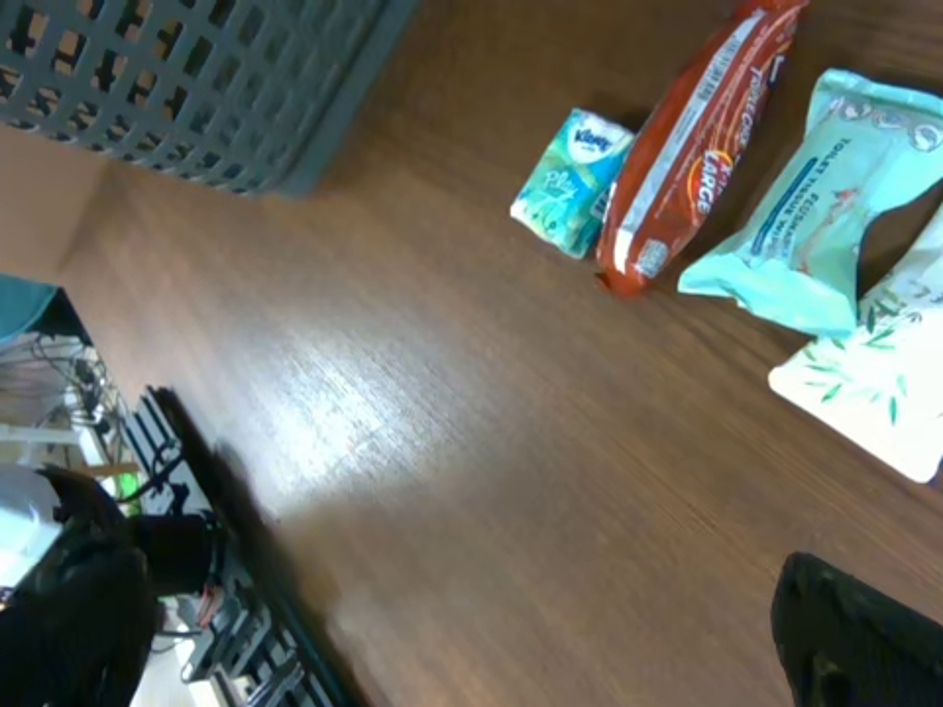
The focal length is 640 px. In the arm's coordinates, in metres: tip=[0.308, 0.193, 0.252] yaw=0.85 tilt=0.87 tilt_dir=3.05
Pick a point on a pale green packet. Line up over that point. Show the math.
Pale green packet: pixel (892, 136)
Going straight down, the gripper lands at: (774, 532)
Offset right in the picture ≈ 0.070 m
Offset up in the picture ≈ 0.166 m
Picture right, in the arm's axes = (cos(yaw), sin(yaw)) = (cos(0.85), sin(0.85)) = (0.660, 0.751)
Picture up, in the arm's axes = (-sin(yaw), cos(yaw)) = (-0.751, 0.660)
Move = offset right × picture right + offset up × picture up = 0.070 × (0.660, 0.751) + 0.166 × (-0.751, 0.660) = (-0.078, 0.162) m
Goal = tip + move = (0.308, 0.193) + (-0.078, 0.162) = (0.230, 0.355) m
Length of the move = √((-0.078)² + 0.162²) = 0.180 m
Lined up before the move (within 0.02 m)? 0.180 ≥ 0.02, so no
